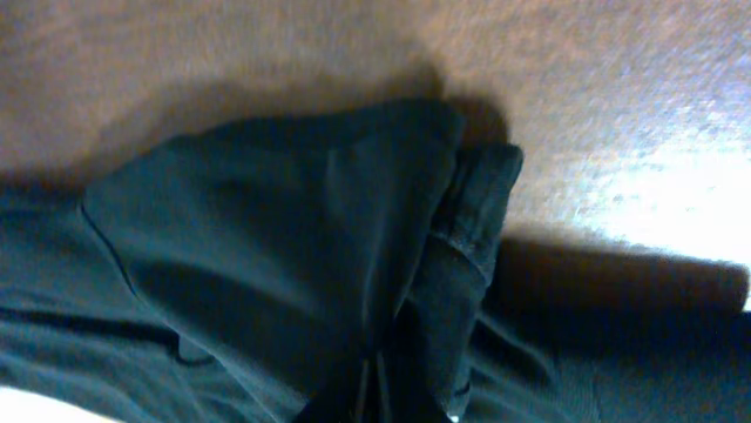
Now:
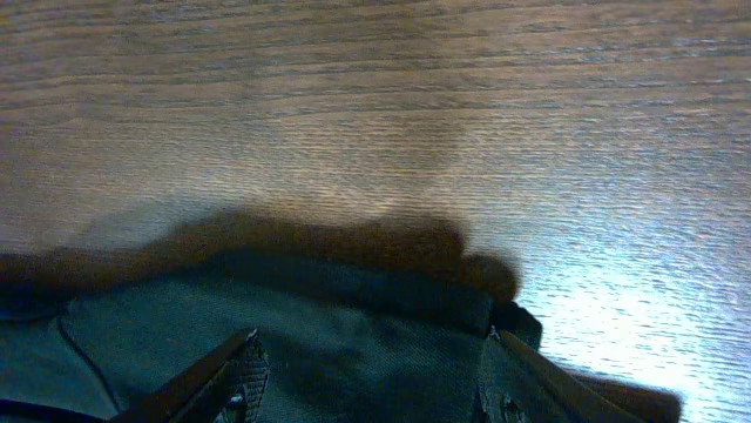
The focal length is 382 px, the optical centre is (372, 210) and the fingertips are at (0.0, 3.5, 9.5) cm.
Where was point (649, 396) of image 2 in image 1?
[703, 271]
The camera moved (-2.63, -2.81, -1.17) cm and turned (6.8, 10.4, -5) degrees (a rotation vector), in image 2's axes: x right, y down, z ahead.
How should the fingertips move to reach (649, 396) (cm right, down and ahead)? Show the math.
In image 1: (703, 271)
Lens distortion: small
Without the rotation = (703, 271) rotated by (-6.8, -10.4, 5) degrees = (597, 331)
Shift in y = 331 − 396 = -65 px
Pixels from centre = 331 − 210 = 121 px
Depth = (focal length × move down − pixels from centre × move ahead) / shift = (382 × (-2.81) − 121 × (-1.17)) / (-65) = (-1073.42 − (-141.57)) / (-65) = -931.85 / (-65) = 14.3 cm
Right of the camera ≈ 10.5 cm
Down from the camera ≈ 7.1 cm
From the fingertips = (right, down, depth) − fingertips = (10.5, 7.1, 14.3) − (0.0, 3.5, 9.5) = (10.5, 3.6, 4.8) cm
Would closing now pinch that exact spot? no
